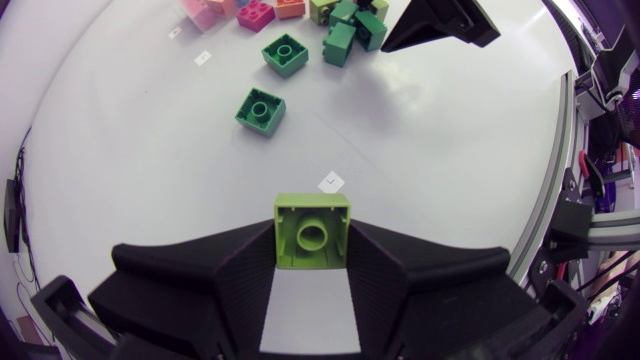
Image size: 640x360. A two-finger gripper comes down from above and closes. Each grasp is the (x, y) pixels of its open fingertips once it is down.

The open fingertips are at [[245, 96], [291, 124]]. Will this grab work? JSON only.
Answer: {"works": true}

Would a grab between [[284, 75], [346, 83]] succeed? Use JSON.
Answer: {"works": false, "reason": "misses"}

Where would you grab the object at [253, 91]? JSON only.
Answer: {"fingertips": [[239, 105], [289, 128]]}

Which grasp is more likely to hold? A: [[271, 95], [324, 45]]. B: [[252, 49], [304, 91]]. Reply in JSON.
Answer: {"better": "B", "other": "blocked"}

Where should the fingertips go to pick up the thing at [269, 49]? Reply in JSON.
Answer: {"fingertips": [[259, 87], [309, 37]]}

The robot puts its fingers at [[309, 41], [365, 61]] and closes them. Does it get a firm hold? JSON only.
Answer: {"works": true}

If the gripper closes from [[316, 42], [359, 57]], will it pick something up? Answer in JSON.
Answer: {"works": true}

